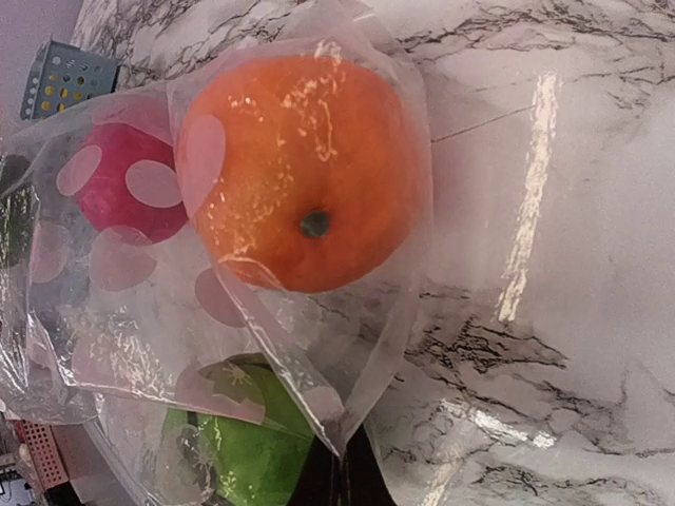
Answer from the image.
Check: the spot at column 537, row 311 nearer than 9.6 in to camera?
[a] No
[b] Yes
b
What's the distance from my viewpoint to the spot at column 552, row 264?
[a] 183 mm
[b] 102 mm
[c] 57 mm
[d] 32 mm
b
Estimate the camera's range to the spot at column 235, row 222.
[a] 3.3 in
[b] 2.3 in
a
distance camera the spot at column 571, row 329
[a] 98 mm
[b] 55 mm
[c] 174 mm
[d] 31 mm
a
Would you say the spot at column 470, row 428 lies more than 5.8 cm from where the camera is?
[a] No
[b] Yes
b
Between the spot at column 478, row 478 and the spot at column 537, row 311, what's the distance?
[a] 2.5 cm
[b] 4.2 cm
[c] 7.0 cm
c
